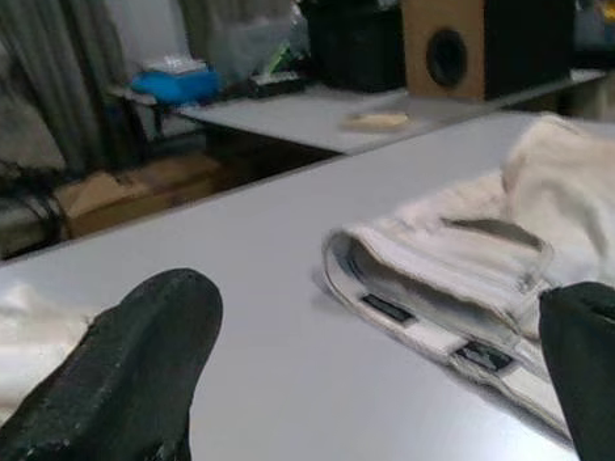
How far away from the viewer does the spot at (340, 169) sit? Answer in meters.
About 0.741 m.
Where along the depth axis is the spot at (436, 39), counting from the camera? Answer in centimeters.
About 102.8 cm.
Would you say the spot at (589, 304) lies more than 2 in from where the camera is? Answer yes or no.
Yes.
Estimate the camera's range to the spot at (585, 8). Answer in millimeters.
About 1169 mm.
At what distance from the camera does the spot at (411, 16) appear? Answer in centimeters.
About 106.3 cm.
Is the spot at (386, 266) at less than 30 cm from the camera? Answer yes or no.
No.
